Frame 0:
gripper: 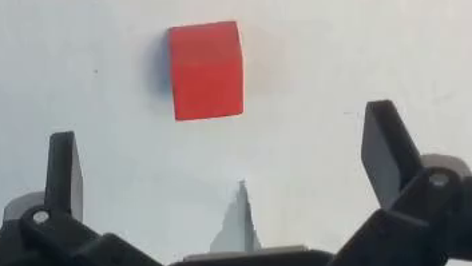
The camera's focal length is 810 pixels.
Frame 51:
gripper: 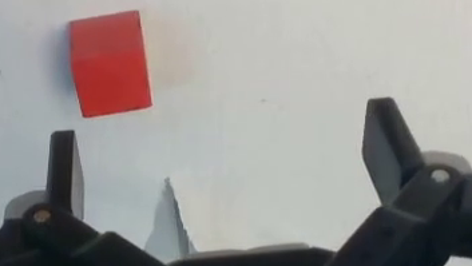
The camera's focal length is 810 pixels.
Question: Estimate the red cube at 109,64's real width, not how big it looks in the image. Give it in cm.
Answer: 5.0

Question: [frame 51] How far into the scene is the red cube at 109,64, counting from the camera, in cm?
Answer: 53.6

